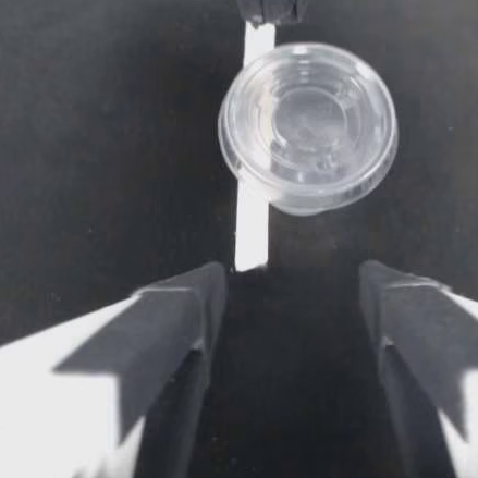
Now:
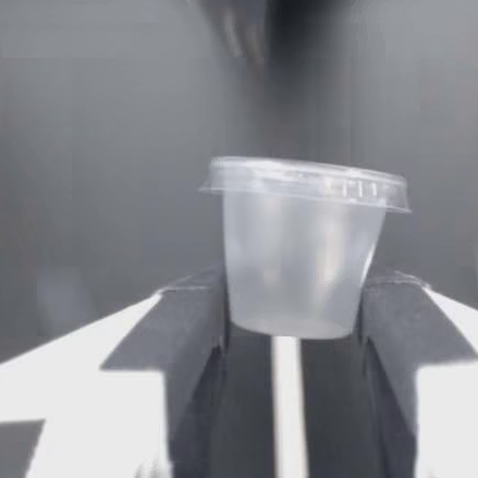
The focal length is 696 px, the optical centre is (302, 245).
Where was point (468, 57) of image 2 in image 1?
out of view
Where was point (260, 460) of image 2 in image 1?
[210, 32]
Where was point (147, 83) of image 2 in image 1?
out of view
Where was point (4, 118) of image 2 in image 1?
out of view
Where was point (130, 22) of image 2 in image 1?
out of view
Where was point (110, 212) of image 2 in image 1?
out of view
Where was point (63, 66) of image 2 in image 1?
out of view
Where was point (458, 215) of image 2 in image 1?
out of view
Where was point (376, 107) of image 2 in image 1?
out of view
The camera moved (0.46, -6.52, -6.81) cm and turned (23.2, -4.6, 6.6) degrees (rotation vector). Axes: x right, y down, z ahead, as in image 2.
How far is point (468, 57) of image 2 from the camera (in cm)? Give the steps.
Same point in image 1: out of view, so can't triangulate
Estimated depth ≈ 44.0 cm
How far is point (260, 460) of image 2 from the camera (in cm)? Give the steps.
Same point in image 1: (210, 32)
Lens distortion: small
Corrected for the turn = (210, 32) rotated by (-23.2, 4.6, -6.6) degrees = (262, 329)
Parallax in y = 329 - 460 = -131 px
Pixels from centre = 329 - 245 = 84 px
Depth = (focal length * move down - pixels from centre * move ahead) / parallax = (696 * (-6.52) - 84 * (-6.81)) / (-131) = (-4537.92 - (-572.04)) / (-131) = -3965.88 / (-131) = 30.3 cm
